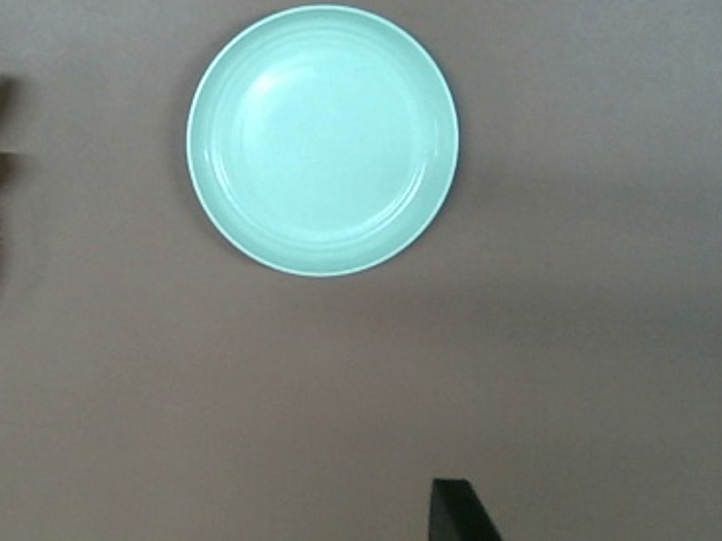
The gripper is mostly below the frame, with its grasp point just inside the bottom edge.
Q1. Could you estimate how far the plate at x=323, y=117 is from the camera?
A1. Approximately 57.5 cm.

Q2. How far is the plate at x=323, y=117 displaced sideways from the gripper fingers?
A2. About 6.2 cm right, I think.

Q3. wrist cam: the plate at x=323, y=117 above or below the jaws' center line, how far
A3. Around 11.4 cm up, I think.

